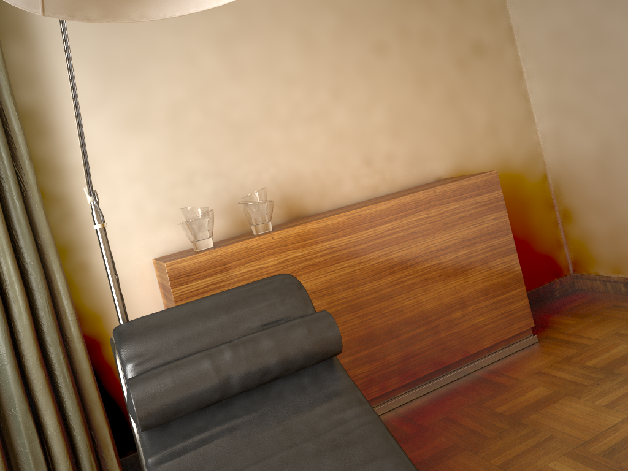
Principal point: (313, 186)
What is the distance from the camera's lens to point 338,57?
2927mm

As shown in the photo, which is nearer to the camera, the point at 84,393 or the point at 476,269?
the point at 84,393

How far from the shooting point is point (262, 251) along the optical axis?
2215 millimetres

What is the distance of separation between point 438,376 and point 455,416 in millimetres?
324

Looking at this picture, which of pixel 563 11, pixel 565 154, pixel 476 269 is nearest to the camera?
pixel 476 269

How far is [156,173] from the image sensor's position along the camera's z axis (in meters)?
2.50

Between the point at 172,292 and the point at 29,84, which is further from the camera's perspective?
the point at 29,84

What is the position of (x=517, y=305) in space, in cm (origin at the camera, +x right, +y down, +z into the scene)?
(101, 59, 270)

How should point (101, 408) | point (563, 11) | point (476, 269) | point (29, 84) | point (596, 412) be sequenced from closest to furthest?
point (596, 412)
point (101, 408)
point (29, 84)
point (476, 269)
point (563, 11)

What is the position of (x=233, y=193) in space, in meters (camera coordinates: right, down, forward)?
(-0.39, 0.03, 2.64)

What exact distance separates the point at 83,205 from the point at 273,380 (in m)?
1.37

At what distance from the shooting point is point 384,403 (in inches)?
94.2

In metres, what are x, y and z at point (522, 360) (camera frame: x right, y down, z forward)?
(0.99, 0.83, 2.57)

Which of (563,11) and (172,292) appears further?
(563,11)

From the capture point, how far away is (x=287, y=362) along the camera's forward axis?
56.0 inches

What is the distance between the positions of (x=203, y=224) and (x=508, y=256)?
152 centimetres

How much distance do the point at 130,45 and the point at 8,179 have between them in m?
0.85

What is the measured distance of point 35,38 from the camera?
236 cm

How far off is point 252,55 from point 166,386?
183 centimetres

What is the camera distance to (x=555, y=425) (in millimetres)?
1954

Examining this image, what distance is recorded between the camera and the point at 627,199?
2.99m

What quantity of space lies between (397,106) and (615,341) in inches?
62.6

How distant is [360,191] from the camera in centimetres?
291
